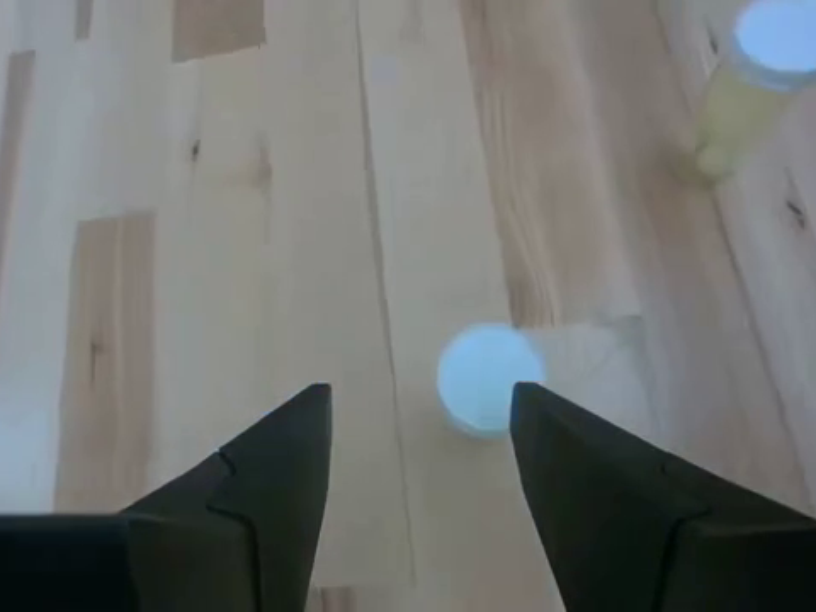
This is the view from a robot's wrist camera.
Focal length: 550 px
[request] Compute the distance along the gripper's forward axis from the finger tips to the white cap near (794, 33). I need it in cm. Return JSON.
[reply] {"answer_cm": 6.6}
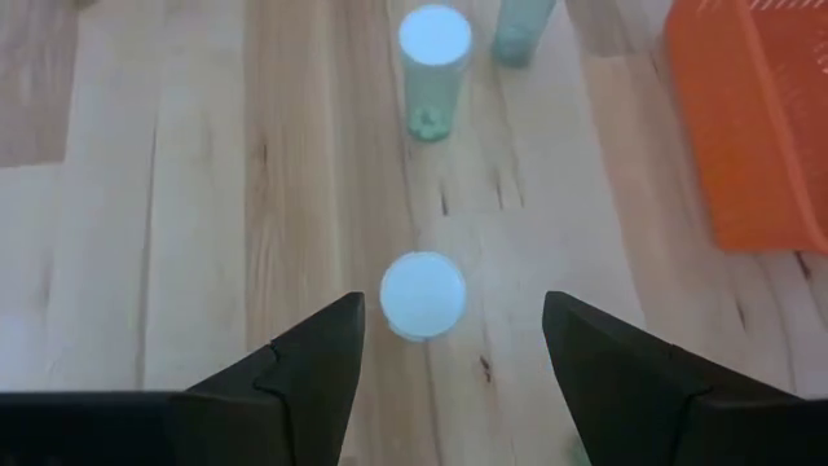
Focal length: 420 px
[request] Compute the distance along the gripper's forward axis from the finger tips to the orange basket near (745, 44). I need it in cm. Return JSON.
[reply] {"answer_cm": 8.0}
